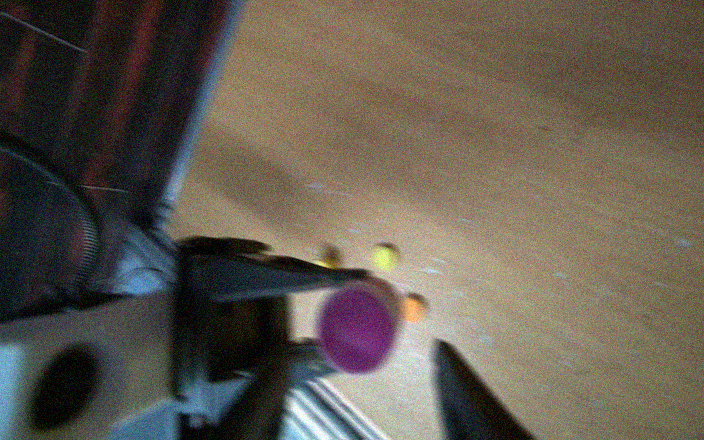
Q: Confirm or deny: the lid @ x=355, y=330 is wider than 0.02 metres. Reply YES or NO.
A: YES
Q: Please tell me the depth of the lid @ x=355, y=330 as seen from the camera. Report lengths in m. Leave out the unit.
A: 0.094
